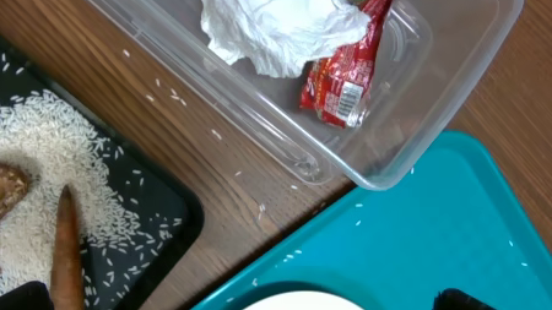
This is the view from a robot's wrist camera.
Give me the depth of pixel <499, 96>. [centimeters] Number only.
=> 41.1
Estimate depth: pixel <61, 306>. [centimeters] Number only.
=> 27.5
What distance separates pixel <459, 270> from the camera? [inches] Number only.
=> 15.3
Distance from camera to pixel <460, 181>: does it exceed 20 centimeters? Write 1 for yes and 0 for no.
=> 1
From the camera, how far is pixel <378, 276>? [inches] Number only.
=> 14.4
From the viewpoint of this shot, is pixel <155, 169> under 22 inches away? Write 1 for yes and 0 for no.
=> 1
